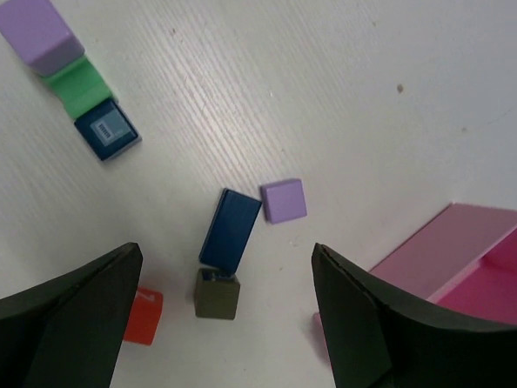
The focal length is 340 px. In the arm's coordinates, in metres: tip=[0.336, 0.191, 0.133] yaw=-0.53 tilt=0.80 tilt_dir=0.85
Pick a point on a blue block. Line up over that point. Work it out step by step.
Blue block: at (237, 210)
Where the gripper would land: (202, 218)
Gap right in the image ≈ 0.025 m
Gap up in the image ≈ 0.007 m
Image right, in the arm's axes = (cos(yaw), sin(yaw)) = (cos(-0.53), sin(-0.53)) = (0.863, -0.506)
Image up, in the arm's axes = (-sin(yaw), cos(yaw)) = (0.506, 0.863)
Move = gap right × image right + gap up × image up = 0.025 × (0.863, -0.506) + 0.007 × (0.506, 0.863) = (0.025, -0.007) m
Target = tip + move = (0.336, 0.191) + (0.025, -0.007) = (0.361, 0.184) m
Length of the move = √(0.025² + (-0.007)²) = 0.026 m
Lined up before the move (within 0.02 m)? 0.026 ≥ 0.02, so no
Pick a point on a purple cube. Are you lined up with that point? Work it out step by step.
Purple cube: at (32, 25)
Where the gripper would land: (202, 218)
Gap right in the image ≈ -0.093 m
Gap up in the image ≈ 0.110 m
Image right, in the arm's axes = (cos(yaw), sin(yaw)) = (cos(-0.53), sin(-0.53)) = (0.863, -0.506)
Image up, in the arm's axes = (-sin(yaw), cos(yaw)) = (0.506, 0.863)
Move = gap right × image right + gap up × image up = -0.093 × (0.863, -0.506) + 0.110 × (0.506, 0.863) = (-0.025, 0.142) m
Target = tip + move = (0.336, 0.191) + (-0.025, 0.142) = (0.311, 0.333) m
Length of the move = √((-0.025)² + 0.142²) = 0.144 m
Lined up (within 0.02 m)? 0.144 ≥ 0.02, so no
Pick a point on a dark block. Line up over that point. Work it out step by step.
Dark block: at (218, 289)
Where the gripper would land: (202, 218)
Gap right in the image ≈ 0.009 m
Gap up in the image ≈ -0.048 m
Image right, in the arm's axes = (cos(yaw), sin(yaw)) = (cos(-0.53), sin(-0.53)) = (0.863, -0.506)
Image up, in the arm's axes = (-sin(yaw), cos(yaw)) = (0.506, 0.863)
Move = gap right × image right + gap up × image up = 0.009 × (0.863, -0.506) + (-0.048) × (0.506, 0.863) = (-0.017, -0.046) m
Target = tip + move = (0.336, 0.191) + (-0.017, -0.046) = (0.319, 0.145) m
Length of the move = √((-0.017)² + (-0.046)²) = 0.049 m
Lined up before the move (within 0.02 m)? 0.049 ≥ 0.02, so no
